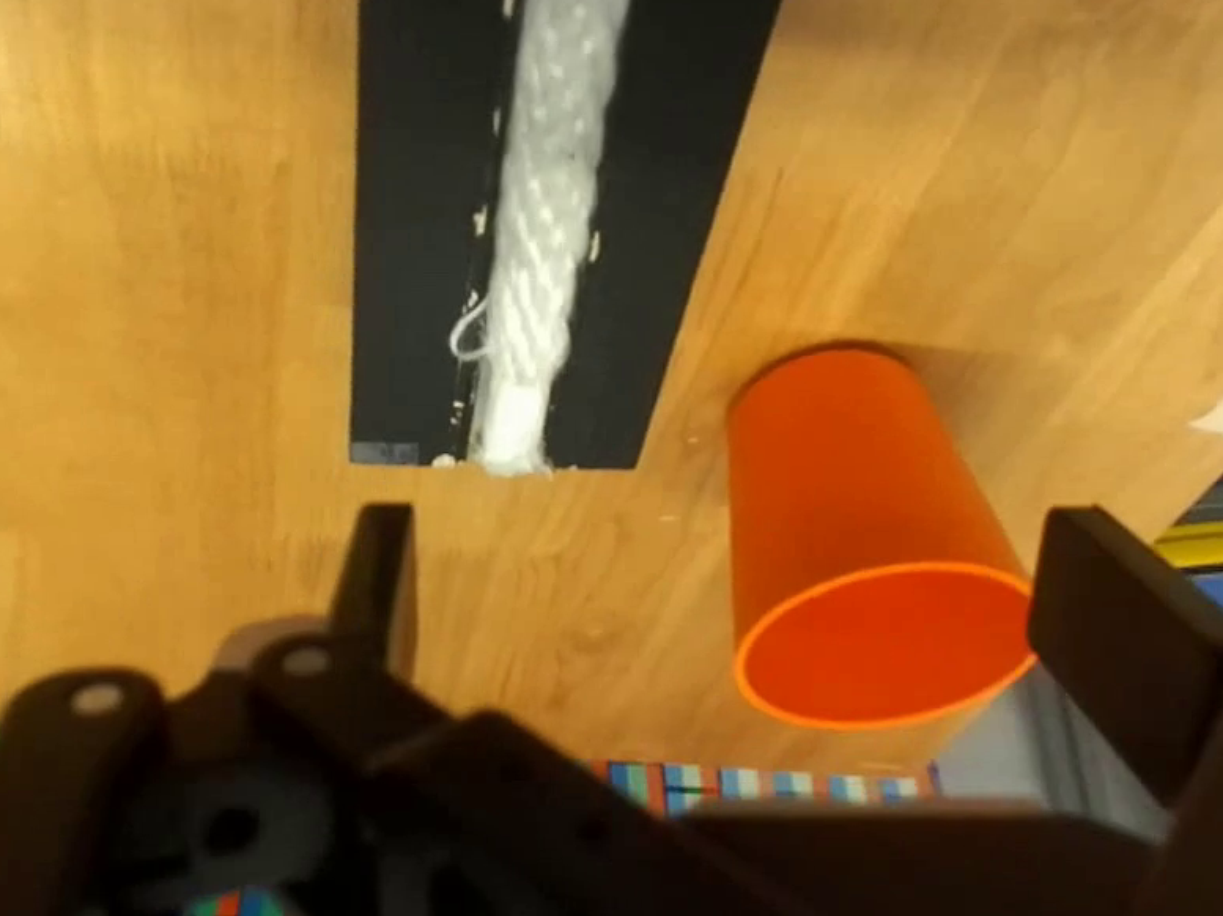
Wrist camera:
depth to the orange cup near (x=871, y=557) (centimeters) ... 26.2
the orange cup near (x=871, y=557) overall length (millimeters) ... 103
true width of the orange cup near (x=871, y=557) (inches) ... 2.6
